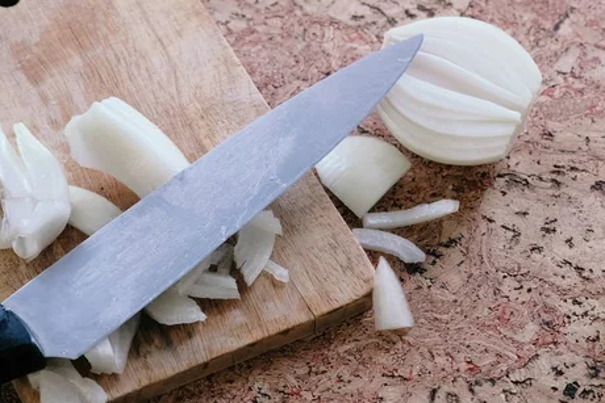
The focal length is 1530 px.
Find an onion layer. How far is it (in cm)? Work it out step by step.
Position in the image: (362, 171)
Opposite edges: (322, 183), (405, 158)
Size in the image = √((405 - 322)² + (183 - 158)²) = 87 px
Actual size ≈ 3.7 cm
Distance from the camera = focal length · actual size / size in the image = 1530 · 3.7 / 87 = 65.1 cm
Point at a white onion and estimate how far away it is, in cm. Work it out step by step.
Position in the image: (460, 91)
Opposite edges: (405, 146), (513, 40)
Size in the image = √((513 - 405)² + (146 - 40)²) = 151 px
Actual size ≈ 6.5 cm
Distance from the camera = focal length · actual size / size in the image = 1530 · 6.5 / 151 = 65.9 cm
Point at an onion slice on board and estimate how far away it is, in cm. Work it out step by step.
Position in the image: (30, 193)
Opposite edges: (23, 124), (37, 255)
Size in the image = √((37 - 23)² + (255 - 124)²) = 132 px
Actual size ≈ 5.4 cm
Distance from the camera = focal length · actual size / size in the image = 1530 · 5.4 / 132 = 62.6 cm
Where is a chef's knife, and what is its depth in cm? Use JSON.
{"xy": [149, 240], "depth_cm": 60.9}
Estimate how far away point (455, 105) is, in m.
0.650
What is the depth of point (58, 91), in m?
0.671
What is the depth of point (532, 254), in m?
0.642
